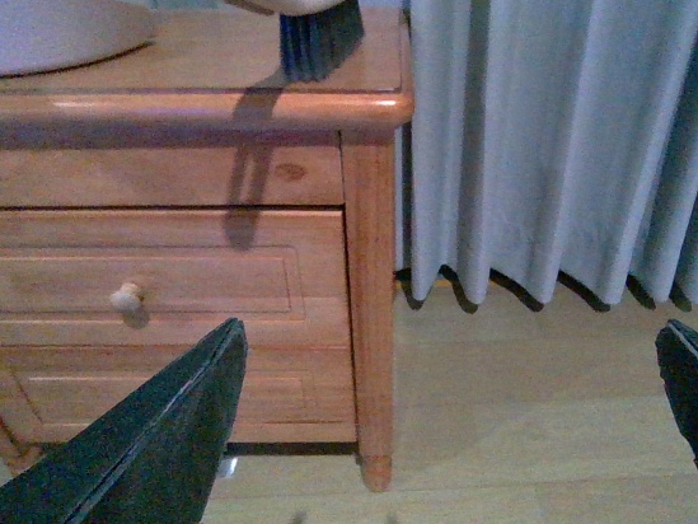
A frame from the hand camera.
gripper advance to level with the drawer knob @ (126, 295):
26.8 cm
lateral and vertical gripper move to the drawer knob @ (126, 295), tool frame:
Left by 25.1 cm; down by 20.0 cm
